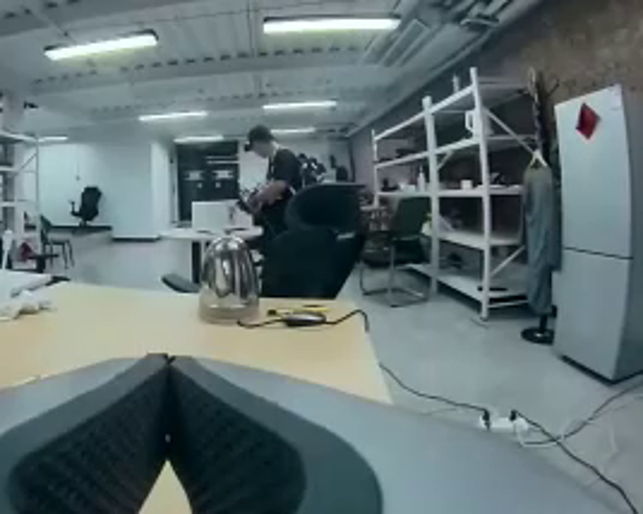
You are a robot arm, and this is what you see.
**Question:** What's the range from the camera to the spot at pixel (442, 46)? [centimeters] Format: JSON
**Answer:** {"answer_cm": 373.7}

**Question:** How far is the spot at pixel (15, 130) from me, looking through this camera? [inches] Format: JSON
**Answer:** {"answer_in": 131.0}

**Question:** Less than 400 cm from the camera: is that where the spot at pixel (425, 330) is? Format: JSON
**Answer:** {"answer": true}

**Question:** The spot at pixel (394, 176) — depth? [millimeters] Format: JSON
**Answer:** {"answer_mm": 5176}

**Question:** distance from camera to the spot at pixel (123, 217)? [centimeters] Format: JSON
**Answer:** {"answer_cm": 464.7}

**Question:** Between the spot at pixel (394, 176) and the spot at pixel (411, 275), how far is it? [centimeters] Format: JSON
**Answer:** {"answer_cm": 137.1}

